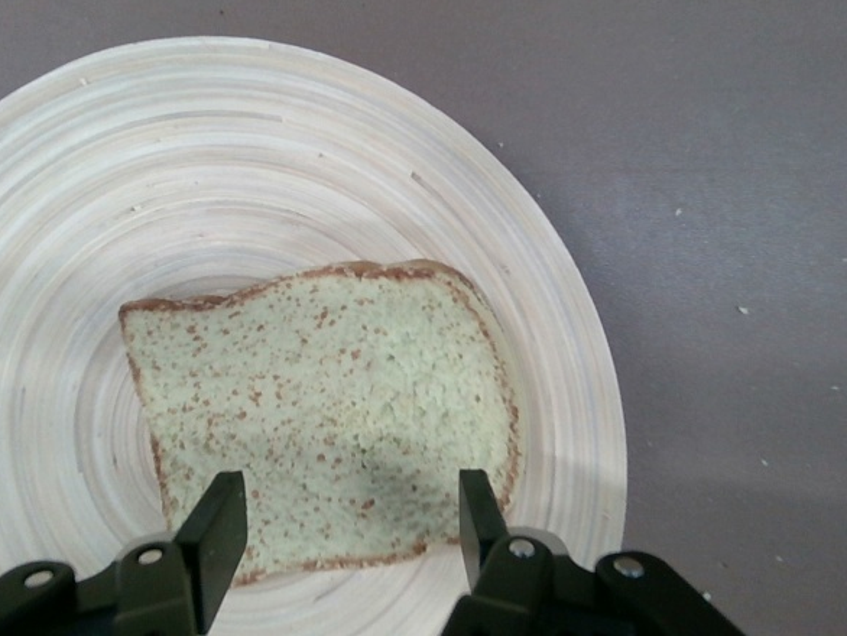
gripper needs to avoid the plate near (x=83, y=203) — move left or right? right
Looking through the camera, how would the plate near (x=83, y=203) have to move, left/right, up/down and forward/back, to end up at the bread near (x=328, y=392)? 3.7 inches right, 2.7 inches down, 0.4 inches back
